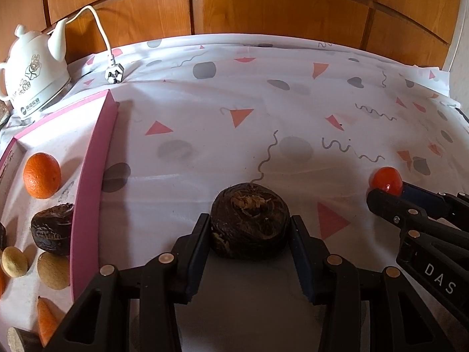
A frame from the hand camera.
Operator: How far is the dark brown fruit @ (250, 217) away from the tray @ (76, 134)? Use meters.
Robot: 0.212m
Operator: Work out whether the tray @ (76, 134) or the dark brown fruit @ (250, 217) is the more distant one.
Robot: the tray
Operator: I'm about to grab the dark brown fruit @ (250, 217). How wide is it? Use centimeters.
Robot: 4.1cm
